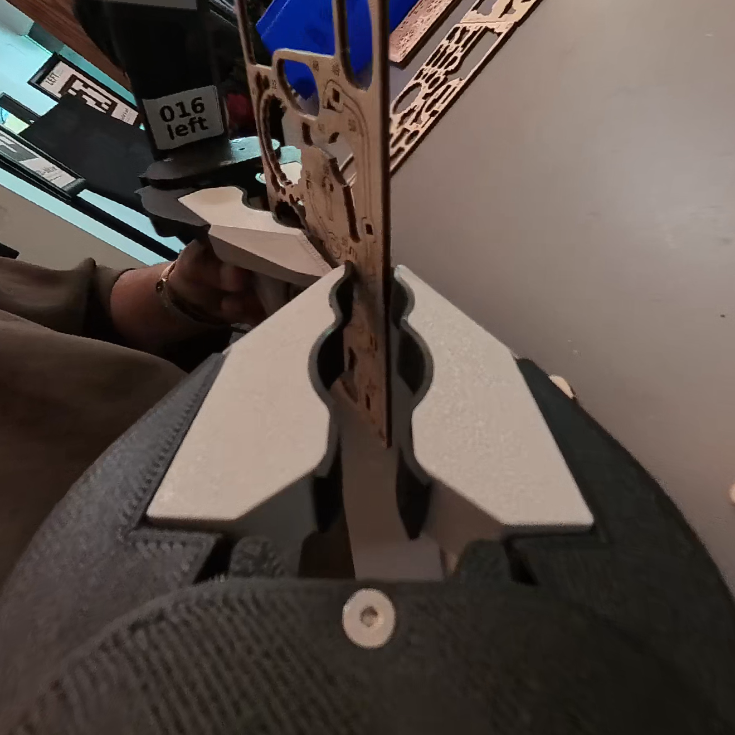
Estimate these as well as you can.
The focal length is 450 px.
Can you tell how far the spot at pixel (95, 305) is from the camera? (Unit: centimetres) 39.9 centimetres.
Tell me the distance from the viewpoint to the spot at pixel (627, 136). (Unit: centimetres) 17.6 centimetres.
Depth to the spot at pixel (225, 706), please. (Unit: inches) 1.9 inches.
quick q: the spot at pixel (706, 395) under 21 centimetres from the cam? Yes.
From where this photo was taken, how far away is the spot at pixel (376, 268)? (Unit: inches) 5.2 inches.
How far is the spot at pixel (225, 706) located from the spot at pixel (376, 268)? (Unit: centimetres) 10.6 centimetres.
